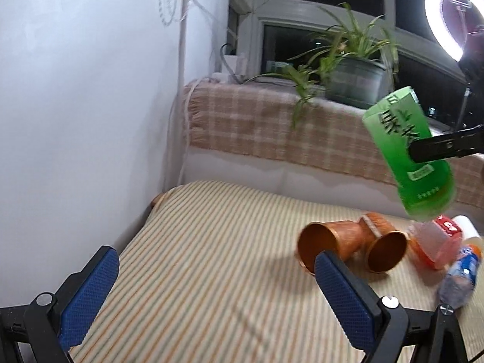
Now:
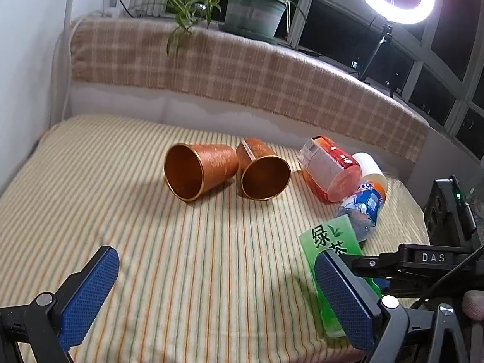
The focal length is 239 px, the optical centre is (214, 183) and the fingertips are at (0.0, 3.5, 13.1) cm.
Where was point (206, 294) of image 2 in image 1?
out of view
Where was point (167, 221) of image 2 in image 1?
[302, 297]
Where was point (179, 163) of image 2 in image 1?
[314, 241]
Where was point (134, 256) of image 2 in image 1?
[273, 331]
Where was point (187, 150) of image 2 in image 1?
[323, 229]
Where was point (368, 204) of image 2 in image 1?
[469, 269]
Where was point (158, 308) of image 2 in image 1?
out of view
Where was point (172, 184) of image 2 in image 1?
[305, 261]
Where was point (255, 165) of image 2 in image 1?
[381, 241]
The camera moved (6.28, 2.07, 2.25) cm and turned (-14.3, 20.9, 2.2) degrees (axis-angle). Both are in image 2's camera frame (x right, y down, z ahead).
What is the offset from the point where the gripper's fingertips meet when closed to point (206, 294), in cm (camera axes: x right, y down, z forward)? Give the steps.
Match in image 1: out of view, so can't triangulate
Estimated depth ~ 21.4 cm
Right of the camera ~ -0.7 cm
Down from the camera ~ 10.8 cm
Offset = (right, down, depth) - fingertips = (-0.7, 10.8, 21.4) - (0.0, 3.5, 13.1) = (-0.7, 7.3, 8.3) cm
Between the fingers? no
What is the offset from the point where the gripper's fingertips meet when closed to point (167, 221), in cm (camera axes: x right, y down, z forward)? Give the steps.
Match in image 1: (302, 297)
Lens distortion: too large to triangulate
Estimated depth ~ 27.3 cm
Right of the camera = (x - centre x) * depth / focal length = (167 - 214) * 27.3 / 239 = -5.4 cm
Down from the camera = (y - centre y) * depth / focal length = (221 - 183) * 27.3 / 239 = 4.3 cm
Offset = (right, down, depth) - fingertips = (-5.4, 4.3, 27.3) - (0.0, 3.5, 13.1) = (-5.4, 0.8, 14.2) cm
Between the fingers? no
